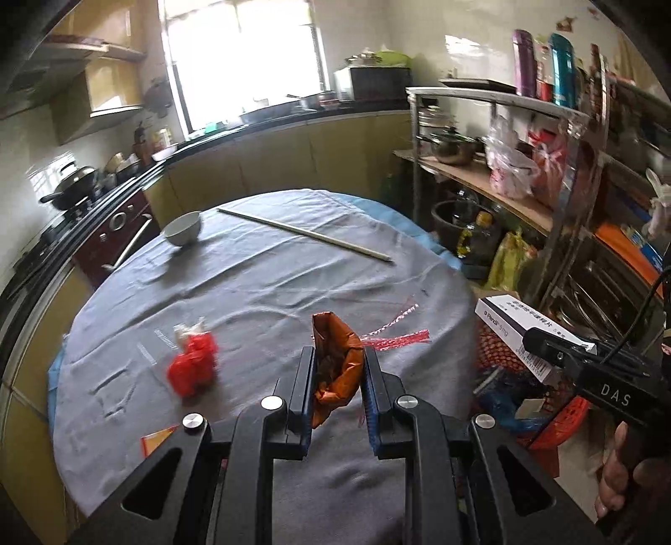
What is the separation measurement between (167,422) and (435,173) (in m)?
1.267

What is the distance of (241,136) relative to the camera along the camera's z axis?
1.182 meters

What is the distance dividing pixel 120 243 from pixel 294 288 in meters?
0.791

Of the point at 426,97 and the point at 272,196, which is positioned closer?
the point at 272,196

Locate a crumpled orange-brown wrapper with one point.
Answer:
[338,368]

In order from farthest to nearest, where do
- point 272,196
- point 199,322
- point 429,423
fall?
point 272,196 > point 199,322 > point 429,423

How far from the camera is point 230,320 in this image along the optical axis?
1.162 ft

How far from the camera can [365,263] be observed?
408mm

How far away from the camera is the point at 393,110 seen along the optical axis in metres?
1.255

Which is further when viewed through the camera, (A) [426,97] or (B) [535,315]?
(A) [426,97]

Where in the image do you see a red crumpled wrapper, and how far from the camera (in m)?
(193,364), 0.255 m

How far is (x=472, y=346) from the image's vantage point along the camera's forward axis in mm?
265

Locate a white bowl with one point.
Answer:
(183, 229)

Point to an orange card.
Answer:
(157, 441)

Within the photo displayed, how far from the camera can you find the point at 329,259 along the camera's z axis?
1.404ft

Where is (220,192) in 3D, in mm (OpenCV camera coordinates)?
(-668, -561, 1327)

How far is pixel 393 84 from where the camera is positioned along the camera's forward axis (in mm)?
1261

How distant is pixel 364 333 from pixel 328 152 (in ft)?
4.410

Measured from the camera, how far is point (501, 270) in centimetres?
69.7

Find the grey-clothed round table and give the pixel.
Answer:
(260, 284)

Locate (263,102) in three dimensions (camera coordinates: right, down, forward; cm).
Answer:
(-53.4, -138.7, 150.5)

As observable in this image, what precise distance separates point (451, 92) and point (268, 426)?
0.878m
